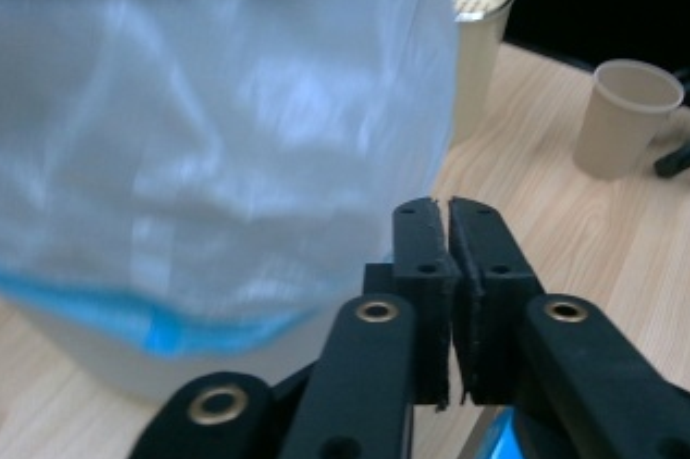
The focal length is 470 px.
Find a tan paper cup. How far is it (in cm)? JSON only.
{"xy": [619, 109], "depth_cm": 37.6}
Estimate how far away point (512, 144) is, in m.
0.458
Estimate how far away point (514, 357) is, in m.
0.087
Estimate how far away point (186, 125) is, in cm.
10.4
